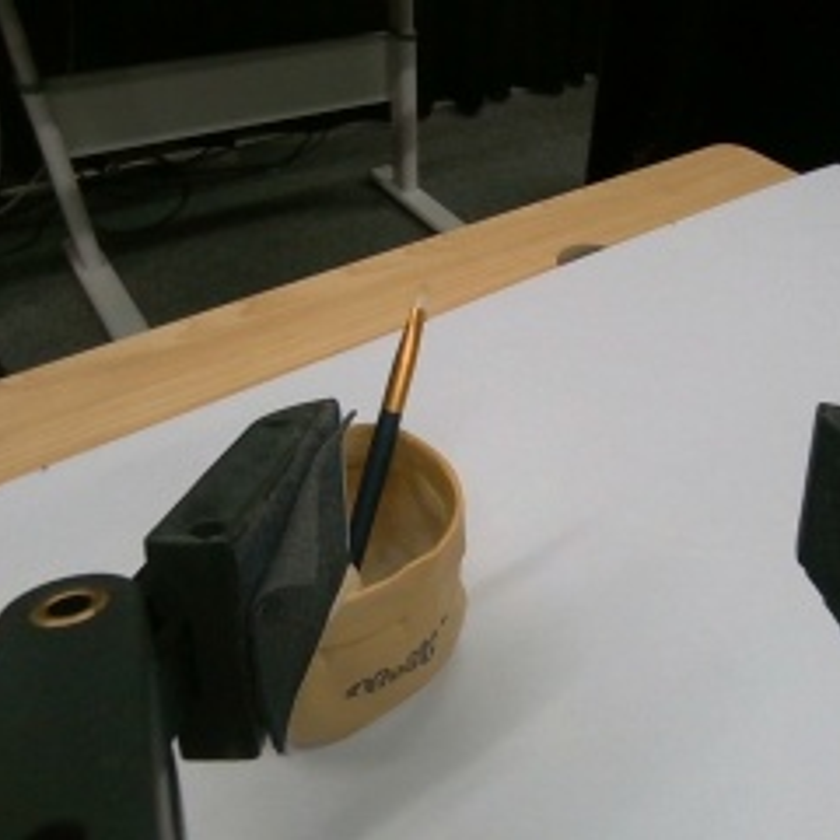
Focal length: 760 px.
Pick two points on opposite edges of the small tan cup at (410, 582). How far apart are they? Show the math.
Actual size ≈ 9.0 cm
Opposite edges: (352, 730), (453, 476)
Size in pixels = sqrt((453 - 352)^2 + (730 - 476)^2) = 273 px
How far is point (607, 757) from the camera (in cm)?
25.7
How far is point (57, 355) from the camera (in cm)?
139.2
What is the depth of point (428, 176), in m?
2.00
